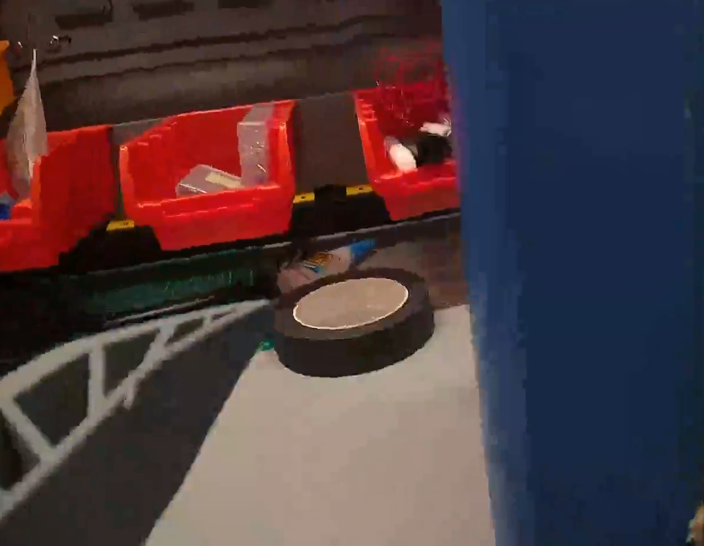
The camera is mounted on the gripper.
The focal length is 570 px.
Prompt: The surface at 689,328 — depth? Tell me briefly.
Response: 2.8 inches or so.

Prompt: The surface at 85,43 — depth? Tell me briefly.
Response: 19.3 inches or so.

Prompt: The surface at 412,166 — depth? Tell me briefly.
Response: 14.6 inches or so.

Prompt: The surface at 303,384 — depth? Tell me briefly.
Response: 14.5 inches or so.

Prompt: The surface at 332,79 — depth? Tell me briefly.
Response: 20.2 inches or so.

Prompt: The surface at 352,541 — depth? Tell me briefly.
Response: 9.7 inches or so.

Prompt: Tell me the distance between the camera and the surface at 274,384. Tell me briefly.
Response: It's about 14.7 inches away.

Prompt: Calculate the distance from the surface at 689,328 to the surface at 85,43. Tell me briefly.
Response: I'd say 21.6 inches.

